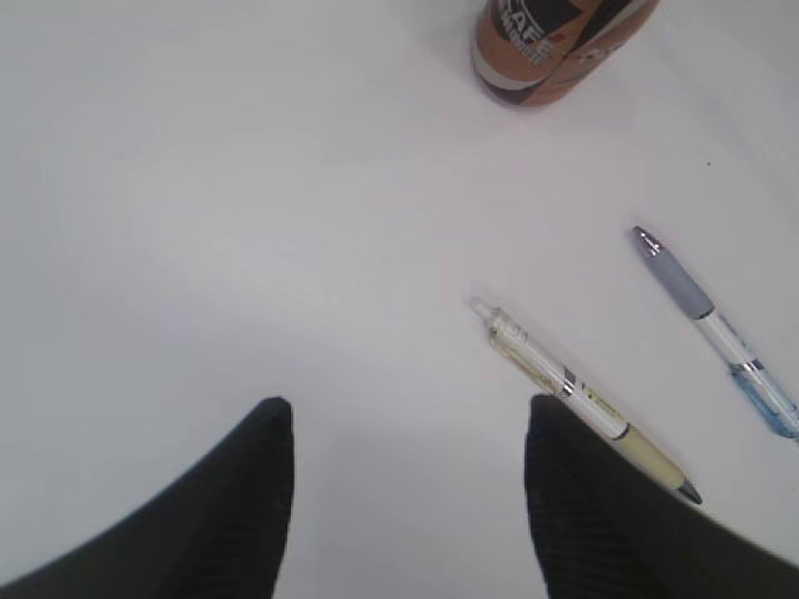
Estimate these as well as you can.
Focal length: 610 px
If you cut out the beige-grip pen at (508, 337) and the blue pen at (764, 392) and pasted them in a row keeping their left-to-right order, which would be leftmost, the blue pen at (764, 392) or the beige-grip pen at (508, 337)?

The beige-grip pen

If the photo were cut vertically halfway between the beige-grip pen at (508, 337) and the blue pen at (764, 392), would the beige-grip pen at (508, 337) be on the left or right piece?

Left

